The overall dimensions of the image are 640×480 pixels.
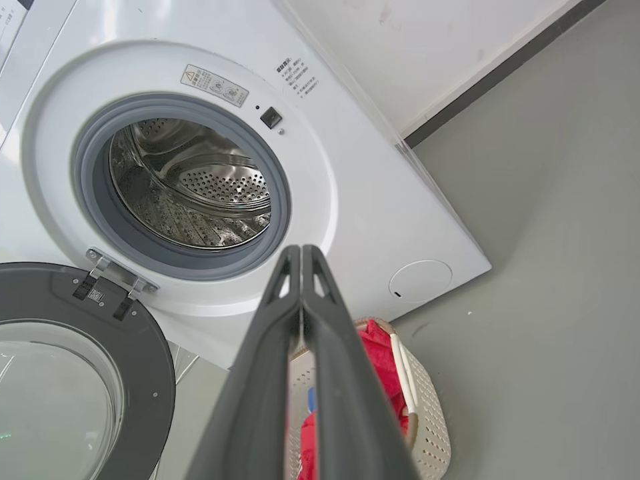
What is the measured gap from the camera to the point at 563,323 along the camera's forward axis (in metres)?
0.51

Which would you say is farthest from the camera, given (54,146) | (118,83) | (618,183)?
(618,183)

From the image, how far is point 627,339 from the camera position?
447 millimetres

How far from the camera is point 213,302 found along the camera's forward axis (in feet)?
2.15

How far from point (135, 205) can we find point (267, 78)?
0.41 metres

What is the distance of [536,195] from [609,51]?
1.367 feet

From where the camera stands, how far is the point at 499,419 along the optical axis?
0.49m

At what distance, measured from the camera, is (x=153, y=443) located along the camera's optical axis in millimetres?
568

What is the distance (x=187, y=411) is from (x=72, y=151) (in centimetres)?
96.7

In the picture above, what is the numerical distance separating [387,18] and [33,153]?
0.86m

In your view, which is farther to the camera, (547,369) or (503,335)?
(503,335)

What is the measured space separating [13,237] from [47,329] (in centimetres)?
17.4

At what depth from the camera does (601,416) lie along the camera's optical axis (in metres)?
0.42

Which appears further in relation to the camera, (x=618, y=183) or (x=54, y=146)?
(x=618, y=183)

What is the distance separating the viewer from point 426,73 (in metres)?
0.96

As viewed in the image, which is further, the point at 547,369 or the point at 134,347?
the point at 134,347

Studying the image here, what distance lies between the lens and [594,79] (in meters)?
0.74

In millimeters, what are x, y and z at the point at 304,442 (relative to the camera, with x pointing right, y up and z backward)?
(-27, -334, -540)

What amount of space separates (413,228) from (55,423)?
64.4 centimetres

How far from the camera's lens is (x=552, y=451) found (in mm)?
431

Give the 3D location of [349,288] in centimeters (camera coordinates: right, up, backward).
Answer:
(5.3, -8.9, -61.7)

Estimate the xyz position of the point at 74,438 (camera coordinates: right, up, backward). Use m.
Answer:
(-0.393, -0.318, -0.488)

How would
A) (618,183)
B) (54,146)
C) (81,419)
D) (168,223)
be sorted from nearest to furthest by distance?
(54,146) < (81,419) < (618,183) < (168,223)
